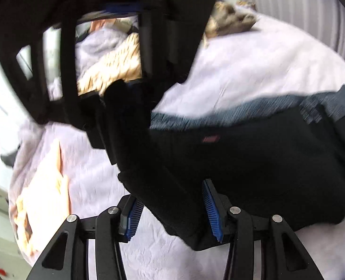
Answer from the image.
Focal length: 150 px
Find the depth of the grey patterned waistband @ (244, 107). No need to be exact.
18 cm
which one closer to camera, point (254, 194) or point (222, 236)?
Point (222, 236)
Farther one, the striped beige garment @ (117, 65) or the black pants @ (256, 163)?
The striped beige garment
